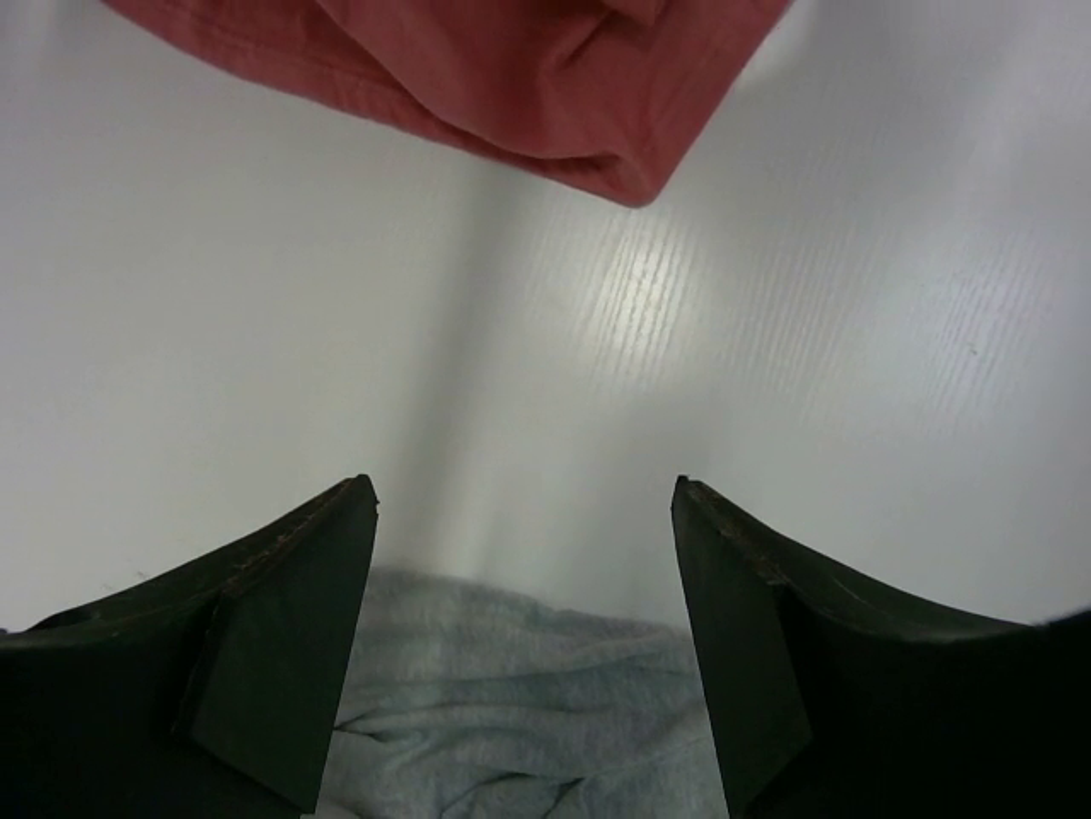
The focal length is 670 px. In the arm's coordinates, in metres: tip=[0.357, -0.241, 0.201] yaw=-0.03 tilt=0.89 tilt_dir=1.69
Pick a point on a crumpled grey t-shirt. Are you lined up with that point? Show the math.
Crumpled grey t-shirt: at (512, 700)
Spot straight below the gripper: (604, 449)
Offset right in the image: about -0.046 m
Offset up in the image: about -0.126 m
Image right, in the arm's axes = (cos(yaw), sin(yaw)) = (cos(-0.03), sin(-0.03)) = (1.000, -0.030)
Image up, in the arm's axes = (-sin(yaw), cos(yaw)) = (0.030, 1.000)
Move = offset right * image right + offset up * image up = -0.046 * (1.000, -0.030) + (-0.126) * (0.030, 1.000) = (-0.050, -0.125) m
Goal = tip + move = (0.357, -0.241) + (-0.050, -0.125) = (0.307, -0.366) m
Distance to move = sqrt((-0.050)^2 + (-0.125)^2) = 0.135 m
Lined up (within 0.02 m)? 0.135 >= 0.02, so no
